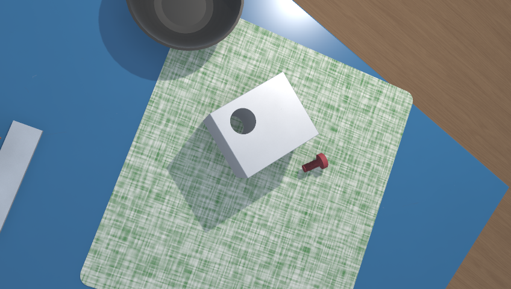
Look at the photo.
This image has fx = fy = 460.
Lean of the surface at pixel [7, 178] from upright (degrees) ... 90 degrees
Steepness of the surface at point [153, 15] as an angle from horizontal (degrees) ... 37 degrees
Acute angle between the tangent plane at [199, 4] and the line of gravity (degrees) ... 90 degrees
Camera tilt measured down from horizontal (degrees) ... 77 degrees
